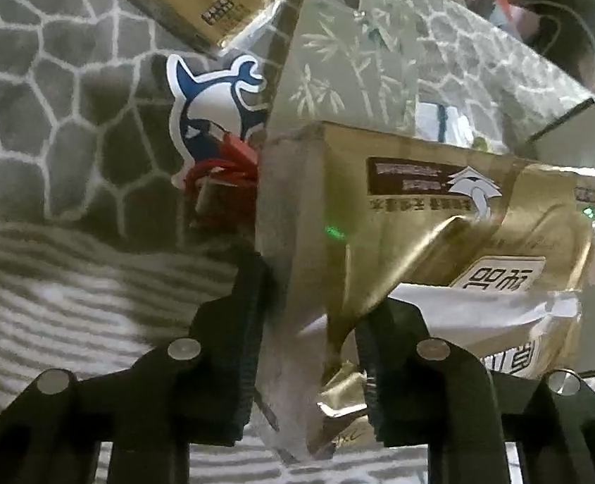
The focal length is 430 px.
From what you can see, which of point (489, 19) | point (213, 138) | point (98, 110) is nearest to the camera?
point (98, 110)

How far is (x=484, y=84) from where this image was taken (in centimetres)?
28.0

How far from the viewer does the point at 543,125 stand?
0.307 metres

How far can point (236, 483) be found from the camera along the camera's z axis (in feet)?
0.468

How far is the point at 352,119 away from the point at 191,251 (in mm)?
98

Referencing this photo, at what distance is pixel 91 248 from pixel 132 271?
1.7cm

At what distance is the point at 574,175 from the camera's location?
0.121 m

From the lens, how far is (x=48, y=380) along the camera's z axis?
0.068 m

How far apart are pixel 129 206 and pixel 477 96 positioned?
0.238 m

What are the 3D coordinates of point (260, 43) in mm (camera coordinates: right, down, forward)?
(-19, -98, 200)

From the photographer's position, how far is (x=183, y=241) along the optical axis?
160 millimetres

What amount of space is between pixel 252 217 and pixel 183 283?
0.037 m

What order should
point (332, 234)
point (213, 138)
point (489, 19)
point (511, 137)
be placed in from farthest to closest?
point (489, 19) → point (511, 137) → point (213, 138) → point (332, 234)

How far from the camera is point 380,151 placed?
9.7cm

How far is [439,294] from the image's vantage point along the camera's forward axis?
0.106 meters

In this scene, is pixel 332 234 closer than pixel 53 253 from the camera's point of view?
Yes

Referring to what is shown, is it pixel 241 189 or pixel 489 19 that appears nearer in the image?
pixel 241 189

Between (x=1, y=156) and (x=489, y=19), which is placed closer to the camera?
(x=1, y=156)

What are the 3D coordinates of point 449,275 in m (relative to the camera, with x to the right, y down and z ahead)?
(0.038, 0.009, 0.105)

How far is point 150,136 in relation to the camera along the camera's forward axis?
0.538 feet

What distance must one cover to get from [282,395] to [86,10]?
17.9cm

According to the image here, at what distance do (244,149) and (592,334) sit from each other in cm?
23.1

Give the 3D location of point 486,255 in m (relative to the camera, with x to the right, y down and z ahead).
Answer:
(0.049, 0.005, 0.107)
